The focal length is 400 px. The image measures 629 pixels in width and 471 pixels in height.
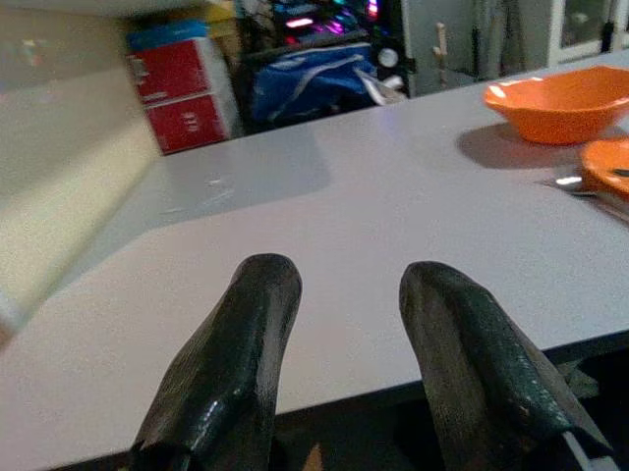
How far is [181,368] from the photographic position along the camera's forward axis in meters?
0.063

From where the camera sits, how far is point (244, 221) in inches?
17.84

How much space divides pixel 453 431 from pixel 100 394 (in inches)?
10.33

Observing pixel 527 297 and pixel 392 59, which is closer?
pixel 527 297

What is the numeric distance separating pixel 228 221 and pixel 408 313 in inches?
15.07

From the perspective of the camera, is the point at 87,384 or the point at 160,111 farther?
the point at 160,111

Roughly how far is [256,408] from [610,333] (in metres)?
0.238

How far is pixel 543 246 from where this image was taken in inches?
11.86

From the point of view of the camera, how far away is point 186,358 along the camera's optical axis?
64mm

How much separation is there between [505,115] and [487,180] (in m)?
0.114

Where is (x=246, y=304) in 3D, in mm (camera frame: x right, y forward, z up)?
(-13, 73, -12)

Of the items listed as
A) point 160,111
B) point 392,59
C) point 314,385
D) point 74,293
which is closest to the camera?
point 314,385

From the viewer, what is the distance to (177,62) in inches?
31.00

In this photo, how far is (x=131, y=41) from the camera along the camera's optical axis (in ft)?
2.633

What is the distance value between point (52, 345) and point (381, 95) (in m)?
0.747

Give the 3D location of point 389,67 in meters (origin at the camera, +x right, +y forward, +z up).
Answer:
(0.191, 1.060, 0.452)

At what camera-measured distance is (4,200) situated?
399 mm

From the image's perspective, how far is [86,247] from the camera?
47.7 centimetres

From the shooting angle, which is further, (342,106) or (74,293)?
(342,106)

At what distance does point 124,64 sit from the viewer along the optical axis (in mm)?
787

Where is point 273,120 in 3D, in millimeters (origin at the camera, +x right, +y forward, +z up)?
(-98, 890, 260)

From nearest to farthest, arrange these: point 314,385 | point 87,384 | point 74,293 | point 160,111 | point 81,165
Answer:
point 314,385 → point 87,384 → point 74,293 → point 81,165 → point 160,111

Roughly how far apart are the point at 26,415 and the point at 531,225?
39.4cm
